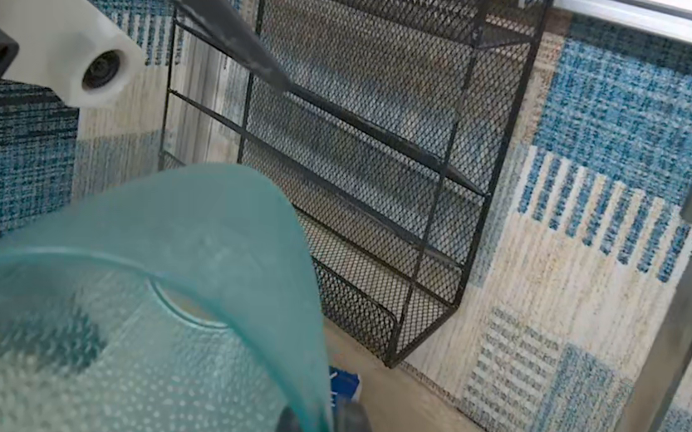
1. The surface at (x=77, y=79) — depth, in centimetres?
Around 22.0cm.
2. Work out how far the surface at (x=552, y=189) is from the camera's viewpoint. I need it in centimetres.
Around 51.3cm.
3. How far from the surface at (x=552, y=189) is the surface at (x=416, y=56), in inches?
Around 6.9in.
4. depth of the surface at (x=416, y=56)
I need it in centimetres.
Around 55.7cm.
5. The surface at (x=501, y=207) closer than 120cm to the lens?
Yes.
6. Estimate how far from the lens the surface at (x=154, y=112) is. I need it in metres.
Around 0.712m.
